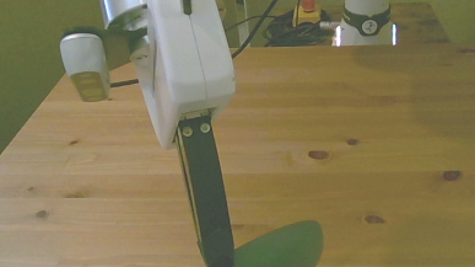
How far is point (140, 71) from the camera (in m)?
0.390
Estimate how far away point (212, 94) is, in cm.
24.7
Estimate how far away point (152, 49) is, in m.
0.321
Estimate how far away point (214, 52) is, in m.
0.248
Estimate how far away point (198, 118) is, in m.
0.312
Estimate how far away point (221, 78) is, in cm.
24.6
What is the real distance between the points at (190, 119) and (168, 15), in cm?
8.5
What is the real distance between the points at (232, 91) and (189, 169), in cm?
8.4
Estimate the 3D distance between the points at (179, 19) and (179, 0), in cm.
1.0
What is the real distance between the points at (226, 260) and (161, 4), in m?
0.172
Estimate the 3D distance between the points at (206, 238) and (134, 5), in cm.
15.8
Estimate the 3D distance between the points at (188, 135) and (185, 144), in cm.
0.6
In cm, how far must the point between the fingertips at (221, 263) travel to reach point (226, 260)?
0.8
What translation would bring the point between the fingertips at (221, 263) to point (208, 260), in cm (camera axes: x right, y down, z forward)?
-0.7, -0.6, -0.9
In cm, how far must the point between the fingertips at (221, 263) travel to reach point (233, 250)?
1.4
